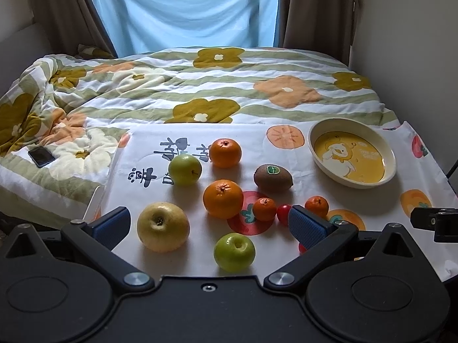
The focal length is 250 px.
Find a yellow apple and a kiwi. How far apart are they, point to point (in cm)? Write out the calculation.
Yellow apple: at (163, 225), depth ~ 30.1 cm
Kiwi: at (271, 177), depth ~ 37.9 cm
Offset in the image plane ~ 16.5 cm
Depth offset = 37.9 - 30.1 = 7.8 cm
Total distance = sqrt(offset in the image plane**2 + depth offset**2) = sqrt(16.5**2 + 7.8**2) = 18.3 cm
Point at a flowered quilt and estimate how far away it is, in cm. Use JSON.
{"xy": [67, 105], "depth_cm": 99.5}
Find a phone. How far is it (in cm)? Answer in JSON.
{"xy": [40, 155], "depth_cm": 77.1}
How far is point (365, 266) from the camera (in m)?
0.06
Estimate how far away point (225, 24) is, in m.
1.53
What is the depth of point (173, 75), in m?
1.16
